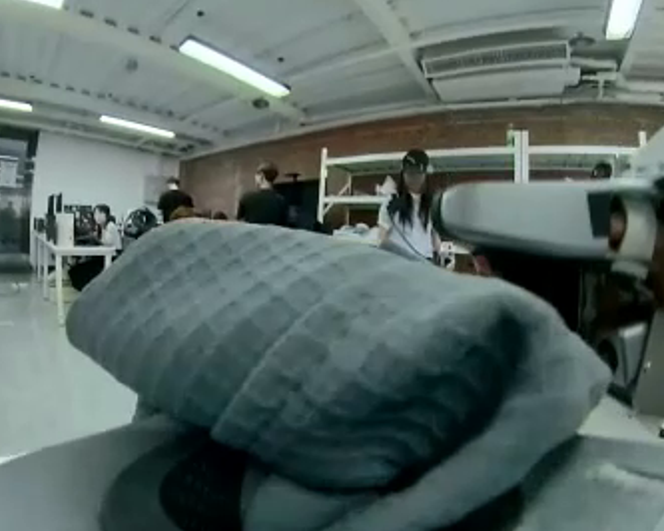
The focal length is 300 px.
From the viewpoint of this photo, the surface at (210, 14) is 200.1 cm away.
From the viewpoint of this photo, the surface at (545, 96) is 240.9 cm away.
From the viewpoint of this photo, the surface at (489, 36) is 202.8 cm away.
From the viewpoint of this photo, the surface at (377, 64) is 280.2 cm away.
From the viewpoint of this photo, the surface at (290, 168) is 440.0 cm away.
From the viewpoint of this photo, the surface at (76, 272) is 273.4 cm away.
